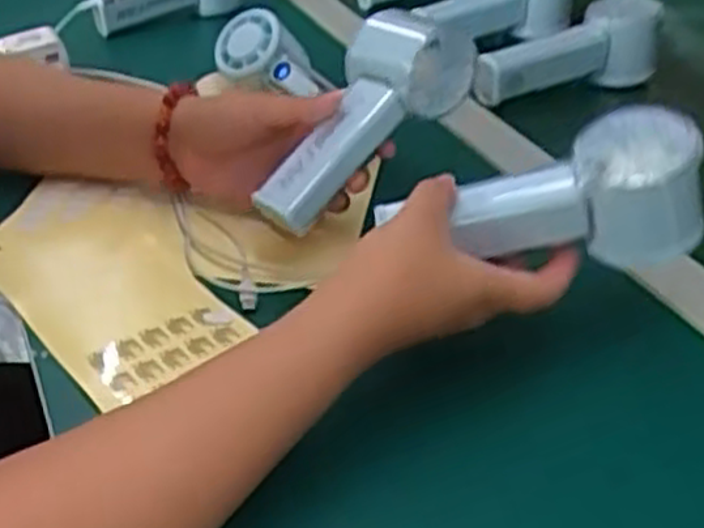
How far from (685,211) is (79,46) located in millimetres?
612

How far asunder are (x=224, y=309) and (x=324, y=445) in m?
0.141

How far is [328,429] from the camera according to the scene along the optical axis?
0.437m

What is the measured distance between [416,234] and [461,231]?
59 mm

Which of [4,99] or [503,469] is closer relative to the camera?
[503,469]

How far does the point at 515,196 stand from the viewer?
1.608 feet

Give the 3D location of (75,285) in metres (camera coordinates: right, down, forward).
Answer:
(-0.171, 0.013, 0.556)

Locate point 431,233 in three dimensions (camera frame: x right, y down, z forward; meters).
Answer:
(0.035, -0.014, 0.448)

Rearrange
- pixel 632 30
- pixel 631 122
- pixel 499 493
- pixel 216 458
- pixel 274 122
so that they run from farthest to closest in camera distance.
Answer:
pixel 632 30 → pixel 274 122 → pixel 631 122 → pixel 499 493 → pixel 216 458

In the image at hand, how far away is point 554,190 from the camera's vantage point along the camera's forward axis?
486mm

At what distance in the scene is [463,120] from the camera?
990 mm

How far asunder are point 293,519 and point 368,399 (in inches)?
3.00

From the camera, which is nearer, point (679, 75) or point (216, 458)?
point (216, 458)

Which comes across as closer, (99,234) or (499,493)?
(499,493)

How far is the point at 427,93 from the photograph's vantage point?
58.2 centimetres

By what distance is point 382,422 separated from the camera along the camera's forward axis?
1.462ft

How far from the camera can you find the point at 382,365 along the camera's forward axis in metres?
0.461

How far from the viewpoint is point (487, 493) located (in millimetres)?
433

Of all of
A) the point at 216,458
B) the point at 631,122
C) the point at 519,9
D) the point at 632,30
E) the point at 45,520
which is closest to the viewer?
the point at 45,520

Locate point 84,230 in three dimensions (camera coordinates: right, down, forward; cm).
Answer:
(-18.2, -2.3, 61.5)

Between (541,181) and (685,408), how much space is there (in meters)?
0.126

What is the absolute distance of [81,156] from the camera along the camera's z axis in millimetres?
669

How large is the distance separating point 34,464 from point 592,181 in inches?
11.59
